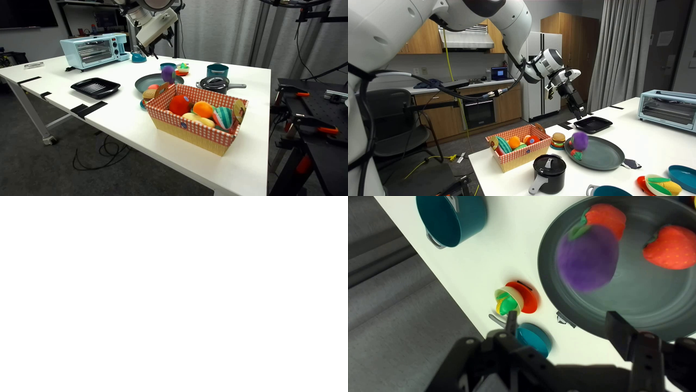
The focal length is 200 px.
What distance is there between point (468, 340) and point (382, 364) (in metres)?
1.10

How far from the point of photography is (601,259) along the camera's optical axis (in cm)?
20.8

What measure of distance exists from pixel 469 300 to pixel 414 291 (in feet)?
1.88

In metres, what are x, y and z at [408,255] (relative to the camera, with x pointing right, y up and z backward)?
(-0.617, 0.209, -1.081)

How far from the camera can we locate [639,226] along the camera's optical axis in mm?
265

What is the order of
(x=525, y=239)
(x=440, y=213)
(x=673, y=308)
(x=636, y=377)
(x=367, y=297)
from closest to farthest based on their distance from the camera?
(x=636, y=377), (x=673, y=308), (x=525, y=239), (x=440, y=213), (x=367, y=297)

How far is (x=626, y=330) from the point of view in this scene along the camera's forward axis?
0.13 metres

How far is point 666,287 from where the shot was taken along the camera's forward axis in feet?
0.95

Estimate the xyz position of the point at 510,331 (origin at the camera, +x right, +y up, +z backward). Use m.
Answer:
(-0.008, -0.024, -0.126)

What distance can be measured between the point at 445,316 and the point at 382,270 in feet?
1.27

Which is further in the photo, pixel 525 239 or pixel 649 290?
pixel 525 239

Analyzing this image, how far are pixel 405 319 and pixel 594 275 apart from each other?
3.522 ft

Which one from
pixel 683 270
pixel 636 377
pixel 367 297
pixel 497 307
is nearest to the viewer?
pixel 636 377

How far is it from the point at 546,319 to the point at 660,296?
0.846ft

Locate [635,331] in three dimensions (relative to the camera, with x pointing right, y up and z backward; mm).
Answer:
(71, -23, -125)

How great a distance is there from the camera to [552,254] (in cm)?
34.7

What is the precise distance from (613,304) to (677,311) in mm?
91

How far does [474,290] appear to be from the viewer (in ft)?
2.00

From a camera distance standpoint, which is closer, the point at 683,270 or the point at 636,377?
the point at 636,377

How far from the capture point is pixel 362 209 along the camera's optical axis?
947mm

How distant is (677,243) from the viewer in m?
0.21

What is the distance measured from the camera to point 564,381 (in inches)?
2.98

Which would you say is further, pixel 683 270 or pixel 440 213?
pixel 440 213
